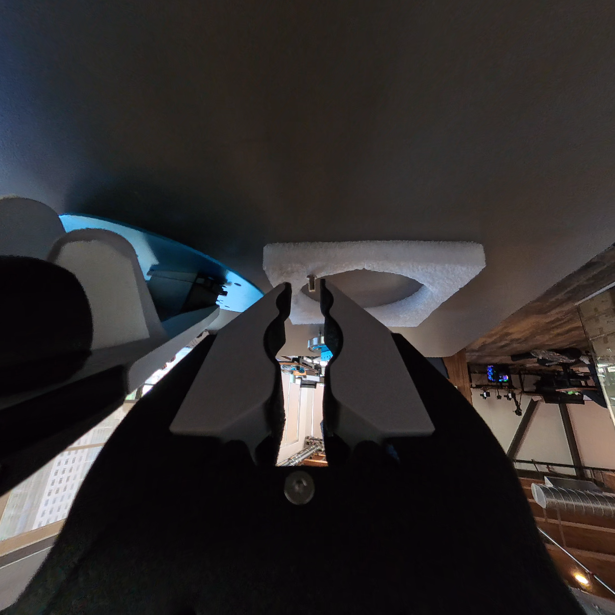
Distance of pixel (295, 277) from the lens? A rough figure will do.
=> The camera is 0.16 m from pixel (295, 277).
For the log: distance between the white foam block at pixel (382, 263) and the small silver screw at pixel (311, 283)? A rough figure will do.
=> Approximately 0.04 m.
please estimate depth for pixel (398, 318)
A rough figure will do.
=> Depth: 0.23 m.
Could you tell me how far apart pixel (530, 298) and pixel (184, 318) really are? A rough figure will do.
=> Roughly 0.24 m in a straight line.
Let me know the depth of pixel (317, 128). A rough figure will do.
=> It's about 0.08 m away.
